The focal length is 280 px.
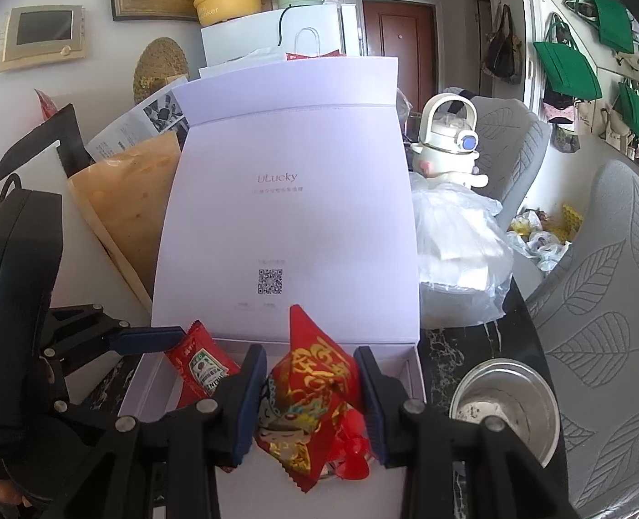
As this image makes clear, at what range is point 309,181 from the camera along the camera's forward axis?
0.23 metres

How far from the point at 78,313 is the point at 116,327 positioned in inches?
1.31

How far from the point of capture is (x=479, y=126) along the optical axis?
528mm

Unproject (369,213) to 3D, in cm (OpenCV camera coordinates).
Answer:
(3.9, -3.6, 21.7)

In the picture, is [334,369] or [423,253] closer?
[334,369]

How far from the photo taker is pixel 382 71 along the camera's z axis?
0.21 m

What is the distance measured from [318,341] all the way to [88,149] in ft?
1.47

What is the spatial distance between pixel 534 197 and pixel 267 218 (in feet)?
6.92

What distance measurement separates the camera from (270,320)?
0.20 metres

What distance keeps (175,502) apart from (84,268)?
28.8 cm

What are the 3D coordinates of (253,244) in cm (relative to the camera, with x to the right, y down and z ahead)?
(-5.3, -1.3, 22.1)

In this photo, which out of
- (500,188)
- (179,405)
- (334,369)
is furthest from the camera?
(500,188)

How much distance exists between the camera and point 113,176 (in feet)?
0.72

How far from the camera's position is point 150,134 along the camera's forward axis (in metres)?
0.44

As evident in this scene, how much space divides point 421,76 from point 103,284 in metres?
4.03

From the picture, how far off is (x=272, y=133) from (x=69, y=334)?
240 millimetres

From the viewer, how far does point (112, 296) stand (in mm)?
248

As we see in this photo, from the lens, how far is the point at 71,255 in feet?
0.67

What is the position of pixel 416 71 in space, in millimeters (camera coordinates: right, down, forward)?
(1297, -2518, 2942)

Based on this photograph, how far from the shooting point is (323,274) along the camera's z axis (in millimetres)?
209

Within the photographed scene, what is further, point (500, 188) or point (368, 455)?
point (500, 188)

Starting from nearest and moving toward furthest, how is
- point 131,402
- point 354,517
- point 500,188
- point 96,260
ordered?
point 354,517 → point 131,402 → point 96,260 → point 500,188

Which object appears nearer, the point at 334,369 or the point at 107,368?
the point at 334,369
